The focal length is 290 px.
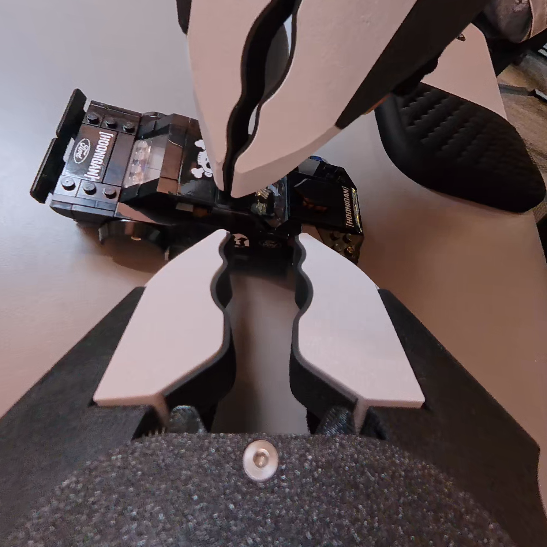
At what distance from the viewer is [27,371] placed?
4.59 inches

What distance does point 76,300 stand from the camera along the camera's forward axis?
131 millimetres

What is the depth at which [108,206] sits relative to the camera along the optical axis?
12.4cm

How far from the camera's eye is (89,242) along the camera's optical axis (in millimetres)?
142

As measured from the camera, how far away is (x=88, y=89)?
17.3cm

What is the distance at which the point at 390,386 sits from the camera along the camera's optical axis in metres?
0.068

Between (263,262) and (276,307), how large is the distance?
2.7cm

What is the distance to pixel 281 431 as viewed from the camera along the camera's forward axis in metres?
0.142

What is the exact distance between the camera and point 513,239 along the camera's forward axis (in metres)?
0.270

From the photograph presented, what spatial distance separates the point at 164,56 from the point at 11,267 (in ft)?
0.588

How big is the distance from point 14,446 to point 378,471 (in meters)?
0.064

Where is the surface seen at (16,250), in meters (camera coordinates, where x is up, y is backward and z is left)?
(0.011, -0.130, 0.116)

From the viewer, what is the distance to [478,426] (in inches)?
2.41

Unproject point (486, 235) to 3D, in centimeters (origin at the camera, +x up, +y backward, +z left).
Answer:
(3.4, -25.8, -18.4)

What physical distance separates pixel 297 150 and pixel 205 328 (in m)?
0.066

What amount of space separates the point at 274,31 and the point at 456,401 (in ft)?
0.381

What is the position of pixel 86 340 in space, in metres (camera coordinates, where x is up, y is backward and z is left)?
(-0.016, -0.074, 0.047)

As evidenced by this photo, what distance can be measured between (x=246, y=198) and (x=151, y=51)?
0.160m
